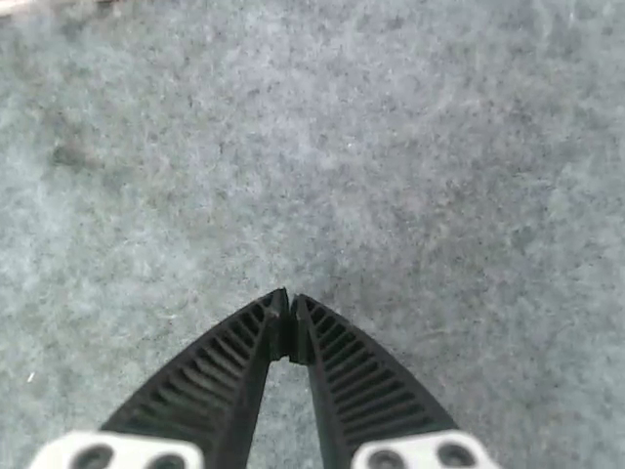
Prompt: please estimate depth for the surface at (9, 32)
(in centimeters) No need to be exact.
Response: It's 15 cm away.

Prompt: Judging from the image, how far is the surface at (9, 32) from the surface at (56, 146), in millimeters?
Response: It comes to 44 mm.

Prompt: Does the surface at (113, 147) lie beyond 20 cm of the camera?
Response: nope

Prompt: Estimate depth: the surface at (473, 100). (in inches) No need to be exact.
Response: It's 6 in away.

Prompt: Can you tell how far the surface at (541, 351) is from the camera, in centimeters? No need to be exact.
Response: About 14 cm from the camera.

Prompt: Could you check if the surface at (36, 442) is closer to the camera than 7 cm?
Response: nope

